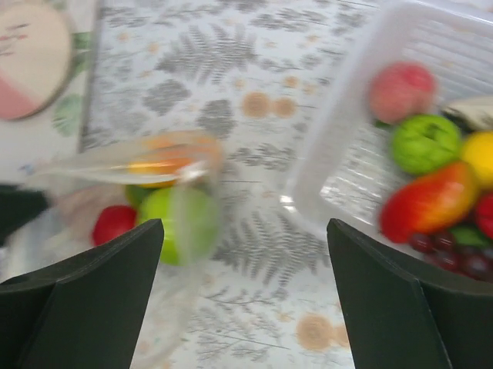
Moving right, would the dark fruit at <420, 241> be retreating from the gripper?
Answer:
yes
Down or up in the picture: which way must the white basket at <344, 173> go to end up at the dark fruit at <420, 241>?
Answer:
down
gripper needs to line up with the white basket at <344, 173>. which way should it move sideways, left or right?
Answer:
right
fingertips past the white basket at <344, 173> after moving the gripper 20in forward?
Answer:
yes
